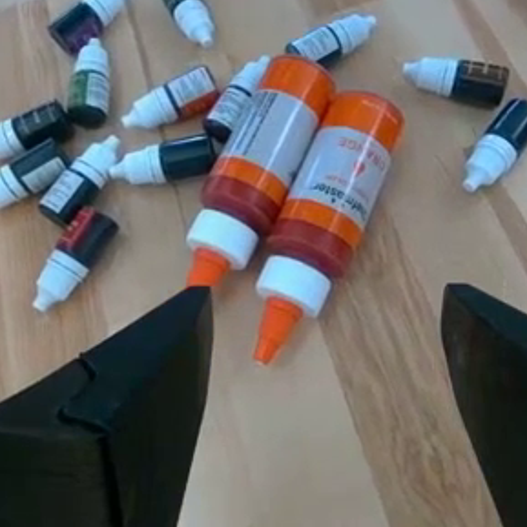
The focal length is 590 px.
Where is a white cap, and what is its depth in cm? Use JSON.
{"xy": [223, 234], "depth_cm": 23.6}
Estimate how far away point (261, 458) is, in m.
0.228
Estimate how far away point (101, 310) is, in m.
0.258
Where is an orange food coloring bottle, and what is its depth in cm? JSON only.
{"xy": [316, 236], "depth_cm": 22.8}
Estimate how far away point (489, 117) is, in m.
0.283
